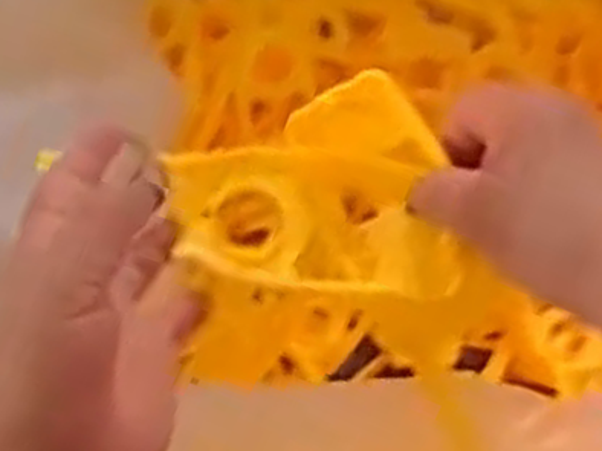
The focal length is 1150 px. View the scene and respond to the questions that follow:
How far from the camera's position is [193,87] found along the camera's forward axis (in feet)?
2.958

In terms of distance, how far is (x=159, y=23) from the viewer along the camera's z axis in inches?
36.24

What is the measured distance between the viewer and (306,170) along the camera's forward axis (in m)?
0.485

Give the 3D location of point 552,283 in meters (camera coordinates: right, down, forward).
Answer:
(0.086, 0.020, 0.394)

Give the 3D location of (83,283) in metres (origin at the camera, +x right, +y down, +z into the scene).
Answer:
(-0.065, 0.018, 0.345)

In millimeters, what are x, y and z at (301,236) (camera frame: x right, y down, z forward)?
(0, 5, 472)

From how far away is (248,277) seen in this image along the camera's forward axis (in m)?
0.452

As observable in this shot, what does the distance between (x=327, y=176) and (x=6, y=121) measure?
0.672 ft

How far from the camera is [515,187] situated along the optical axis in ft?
1.344

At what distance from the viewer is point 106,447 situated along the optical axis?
13.88 inches

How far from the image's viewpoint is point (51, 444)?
0.342 metres

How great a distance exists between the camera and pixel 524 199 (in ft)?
1.330

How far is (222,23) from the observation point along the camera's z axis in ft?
3.069
